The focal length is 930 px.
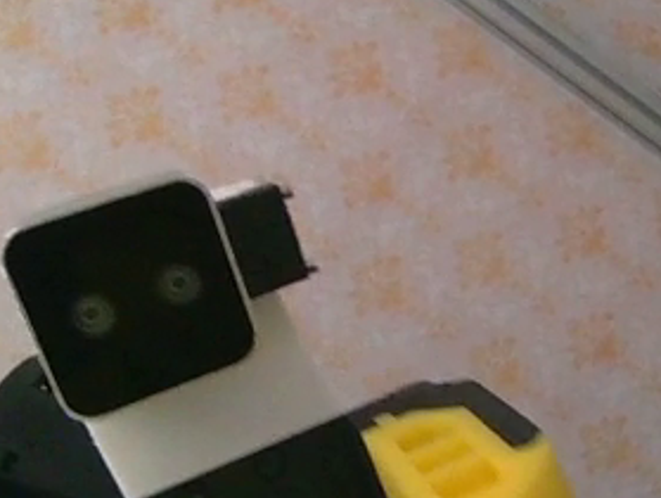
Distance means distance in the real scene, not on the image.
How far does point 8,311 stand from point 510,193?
1.407 ft

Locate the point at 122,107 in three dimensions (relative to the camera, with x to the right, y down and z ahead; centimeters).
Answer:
(-16.9, -11.5, 80.2)

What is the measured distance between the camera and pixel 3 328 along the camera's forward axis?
2.566ft

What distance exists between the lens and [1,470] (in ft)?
0.90

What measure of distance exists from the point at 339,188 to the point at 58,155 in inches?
9.08

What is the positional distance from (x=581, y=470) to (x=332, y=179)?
33.6 cm

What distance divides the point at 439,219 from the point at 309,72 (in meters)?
0.17

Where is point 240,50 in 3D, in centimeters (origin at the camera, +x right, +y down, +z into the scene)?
(-7.3, -16.6, 80.9)

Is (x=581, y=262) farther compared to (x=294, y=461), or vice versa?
(x=581, y=262)

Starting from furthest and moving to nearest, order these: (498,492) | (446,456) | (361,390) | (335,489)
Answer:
(361,390), (335,489), (446,456), (498,492)

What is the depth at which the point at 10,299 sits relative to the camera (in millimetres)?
785

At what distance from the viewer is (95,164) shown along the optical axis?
79.6 centimetres

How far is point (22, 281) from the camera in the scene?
0.19m

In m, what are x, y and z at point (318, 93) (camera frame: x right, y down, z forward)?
(-0.008, -0.131, 0.809)

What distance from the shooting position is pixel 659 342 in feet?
2.63

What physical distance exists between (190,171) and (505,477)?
683 mm

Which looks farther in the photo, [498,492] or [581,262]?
[581,262]

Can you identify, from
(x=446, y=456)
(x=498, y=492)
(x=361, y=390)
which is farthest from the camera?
(x=361, y=390)

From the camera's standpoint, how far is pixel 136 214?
19.0cm

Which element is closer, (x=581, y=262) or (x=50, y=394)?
(x=50, y=394)

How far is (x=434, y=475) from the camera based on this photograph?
14.9 centimetres

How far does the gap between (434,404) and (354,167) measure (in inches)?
24.84

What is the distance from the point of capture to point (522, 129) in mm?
813
